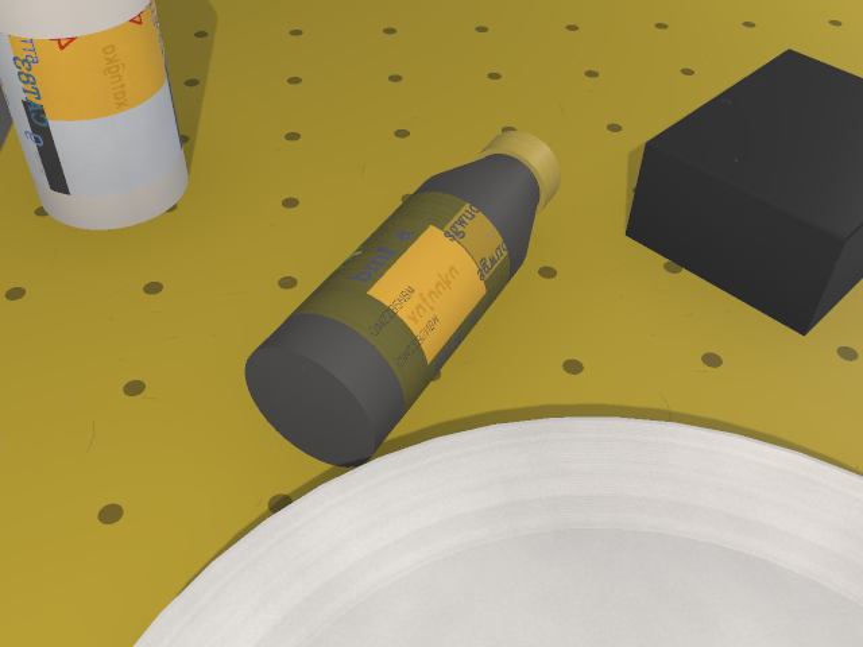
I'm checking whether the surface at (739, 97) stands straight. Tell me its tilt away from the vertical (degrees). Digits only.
90
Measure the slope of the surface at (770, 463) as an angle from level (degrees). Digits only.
37
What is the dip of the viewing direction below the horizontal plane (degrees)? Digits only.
44
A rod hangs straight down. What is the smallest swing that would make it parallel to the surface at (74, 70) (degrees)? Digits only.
0
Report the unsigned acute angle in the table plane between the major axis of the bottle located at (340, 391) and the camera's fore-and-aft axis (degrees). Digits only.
29
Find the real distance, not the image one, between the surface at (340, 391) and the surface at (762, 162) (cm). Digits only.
16.5
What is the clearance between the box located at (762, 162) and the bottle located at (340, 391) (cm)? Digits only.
2.6
